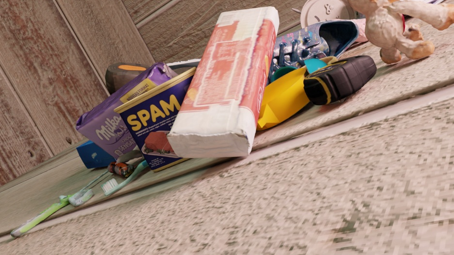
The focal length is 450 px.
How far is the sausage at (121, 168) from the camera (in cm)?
66.2
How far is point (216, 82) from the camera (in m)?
0.461
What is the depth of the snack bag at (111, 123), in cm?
65.5
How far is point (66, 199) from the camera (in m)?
0.649
